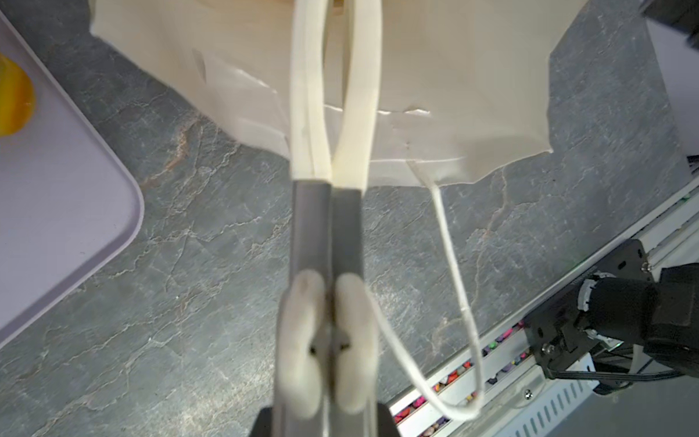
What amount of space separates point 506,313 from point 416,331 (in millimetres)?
110

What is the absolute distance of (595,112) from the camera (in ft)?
1.619

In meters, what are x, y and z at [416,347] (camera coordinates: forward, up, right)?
(0.383, -0.114, 0.062)

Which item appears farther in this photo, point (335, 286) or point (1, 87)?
point (1, 87)

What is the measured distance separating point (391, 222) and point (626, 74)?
0.379 meters

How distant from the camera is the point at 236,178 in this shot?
0.315 m

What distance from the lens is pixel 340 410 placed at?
0.068 metres

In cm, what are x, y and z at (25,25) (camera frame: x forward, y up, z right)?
(25.6, 12.9, -23.1)

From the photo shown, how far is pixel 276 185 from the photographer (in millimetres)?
329

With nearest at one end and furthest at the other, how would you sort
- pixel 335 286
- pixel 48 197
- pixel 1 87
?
pixel 335 286 → pixel 1 87 → pixel 48 197

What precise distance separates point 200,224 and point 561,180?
0.396 meters

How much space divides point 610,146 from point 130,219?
0.532 metres

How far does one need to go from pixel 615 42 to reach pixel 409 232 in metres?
0.370

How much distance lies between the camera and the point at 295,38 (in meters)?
0.082

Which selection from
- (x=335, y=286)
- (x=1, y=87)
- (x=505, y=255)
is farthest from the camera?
(x=505, y=255)

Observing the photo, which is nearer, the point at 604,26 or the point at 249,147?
the point at 249,147

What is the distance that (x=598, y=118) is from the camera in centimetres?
49.5

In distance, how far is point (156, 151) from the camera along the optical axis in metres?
0.290

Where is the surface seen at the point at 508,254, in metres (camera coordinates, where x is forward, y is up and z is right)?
(0.432, -0.034, 0.165)

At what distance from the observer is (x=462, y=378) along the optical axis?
40.8 cm

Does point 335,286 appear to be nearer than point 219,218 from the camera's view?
Yes

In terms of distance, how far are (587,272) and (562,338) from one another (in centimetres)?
8.4

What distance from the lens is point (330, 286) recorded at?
7.5 cm
